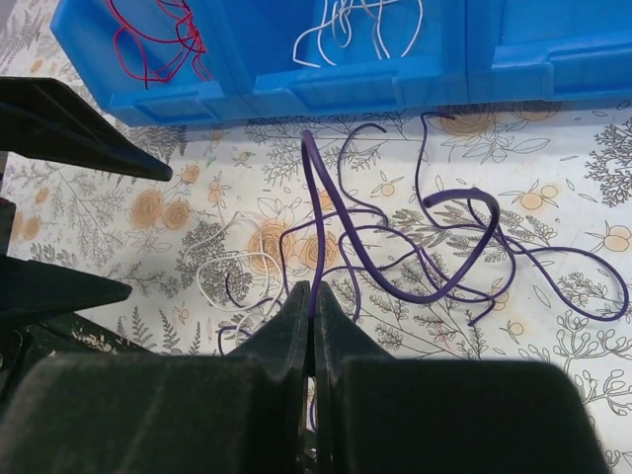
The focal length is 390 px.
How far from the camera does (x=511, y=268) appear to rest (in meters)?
0.23

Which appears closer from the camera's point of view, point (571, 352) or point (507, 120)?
point (571, 352)

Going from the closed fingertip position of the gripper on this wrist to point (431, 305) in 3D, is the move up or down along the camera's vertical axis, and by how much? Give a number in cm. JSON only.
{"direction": "down", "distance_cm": 2.0}

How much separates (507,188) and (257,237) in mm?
179

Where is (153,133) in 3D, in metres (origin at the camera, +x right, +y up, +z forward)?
(-0.164, 0.109, 0.389)

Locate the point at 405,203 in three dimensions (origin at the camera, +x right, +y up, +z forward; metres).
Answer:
(0.060, 0.025, 0.262)

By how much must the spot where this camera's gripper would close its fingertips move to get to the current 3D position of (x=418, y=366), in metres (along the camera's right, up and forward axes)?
(0.010, 0.008, -0.116)

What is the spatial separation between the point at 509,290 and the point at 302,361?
186 mm

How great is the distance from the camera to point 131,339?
33.0cm

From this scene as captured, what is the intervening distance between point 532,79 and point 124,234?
349 mm

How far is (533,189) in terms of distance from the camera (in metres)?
0.23

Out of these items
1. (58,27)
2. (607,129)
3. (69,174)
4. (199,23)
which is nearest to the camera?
(607,129)

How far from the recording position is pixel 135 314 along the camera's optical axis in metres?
0.34

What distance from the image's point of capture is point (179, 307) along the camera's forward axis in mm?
318

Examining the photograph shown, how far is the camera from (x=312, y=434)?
3.66 inches

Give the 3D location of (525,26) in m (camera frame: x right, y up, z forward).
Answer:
(0.141, 0.145, 0.258)

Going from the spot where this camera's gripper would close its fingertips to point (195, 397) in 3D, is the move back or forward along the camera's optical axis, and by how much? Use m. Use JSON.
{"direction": "back", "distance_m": 0.117}

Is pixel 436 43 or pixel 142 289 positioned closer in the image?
pixel 436 43

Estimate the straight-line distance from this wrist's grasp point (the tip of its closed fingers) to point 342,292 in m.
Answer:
0.12

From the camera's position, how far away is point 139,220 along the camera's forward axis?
36.5cm

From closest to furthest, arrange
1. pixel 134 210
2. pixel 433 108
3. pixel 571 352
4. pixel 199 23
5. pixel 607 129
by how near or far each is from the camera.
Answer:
1. pixel 571 352
2. pixel 607 129
3. pixel 199 23
4. pixel 433 108
5. pixel 134 210

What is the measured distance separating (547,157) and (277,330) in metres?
0.22

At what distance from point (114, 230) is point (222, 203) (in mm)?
129

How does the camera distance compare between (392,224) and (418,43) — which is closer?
(392,224)

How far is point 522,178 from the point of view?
0.24 metres

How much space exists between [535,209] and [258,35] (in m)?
0.21

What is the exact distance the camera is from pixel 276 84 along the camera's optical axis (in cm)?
26.3
